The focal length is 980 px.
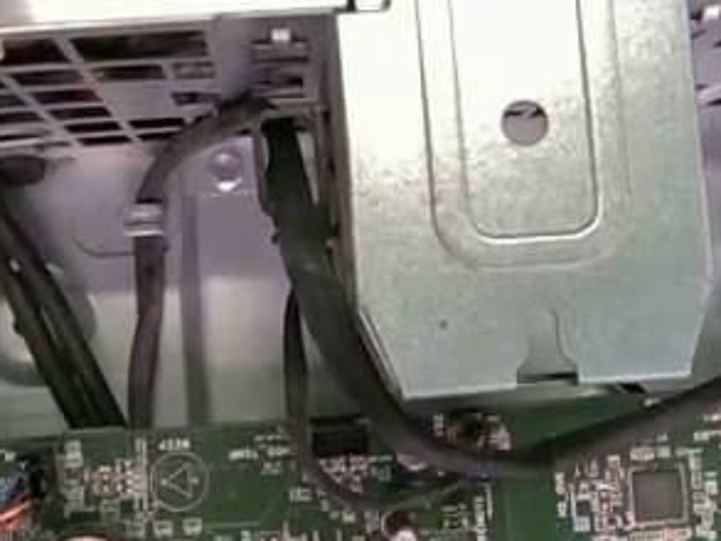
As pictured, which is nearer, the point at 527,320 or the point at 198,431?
the point at 527,320

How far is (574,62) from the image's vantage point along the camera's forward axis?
0.13 meters

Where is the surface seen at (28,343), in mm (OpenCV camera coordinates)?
(-74, 16, 213)

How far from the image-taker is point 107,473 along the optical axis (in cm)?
20.5

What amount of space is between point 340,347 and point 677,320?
4.6 cm

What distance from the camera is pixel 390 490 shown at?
210 mm

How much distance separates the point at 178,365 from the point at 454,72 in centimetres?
11.5

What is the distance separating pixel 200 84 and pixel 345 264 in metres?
0.05

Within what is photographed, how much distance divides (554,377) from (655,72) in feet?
0.14

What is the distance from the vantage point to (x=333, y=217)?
0.14 meters

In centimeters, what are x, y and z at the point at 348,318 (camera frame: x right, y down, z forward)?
(-0.2, 0.7, 13.9)

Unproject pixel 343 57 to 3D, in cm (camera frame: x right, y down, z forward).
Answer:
(-0.2, -2.9, 13.2)

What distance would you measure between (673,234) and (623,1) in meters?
0.03

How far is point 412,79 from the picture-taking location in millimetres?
132

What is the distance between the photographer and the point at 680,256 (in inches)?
5.25

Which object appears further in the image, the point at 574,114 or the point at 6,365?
the point at 6,365

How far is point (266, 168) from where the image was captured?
150 mm

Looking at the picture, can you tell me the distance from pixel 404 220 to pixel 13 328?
0.12 meters

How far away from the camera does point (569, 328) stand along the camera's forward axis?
0.13 m

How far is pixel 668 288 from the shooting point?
0.436 feet

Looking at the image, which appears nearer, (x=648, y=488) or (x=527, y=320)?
(x=527, y=320)
